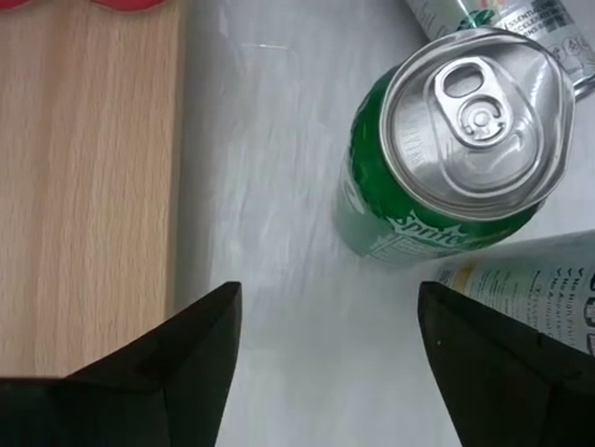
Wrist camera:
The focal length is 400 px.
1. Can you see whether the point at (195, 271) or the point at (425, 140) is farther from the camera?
The point at (195, 271)
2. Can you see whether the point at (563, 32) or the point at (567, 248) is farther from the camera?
The point at (563, 32)
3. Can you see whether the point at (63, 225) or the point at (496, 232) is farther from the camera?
The point at (63, 225)
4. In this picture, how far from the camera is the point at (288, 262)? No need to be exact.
225 mm
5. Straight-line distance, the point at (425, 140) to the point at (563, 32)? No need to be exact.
149 mm
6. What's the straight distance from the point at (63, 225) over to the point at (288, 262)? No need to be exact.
114 mm
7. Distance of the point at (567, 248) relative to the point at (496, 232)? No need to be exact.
33 mm
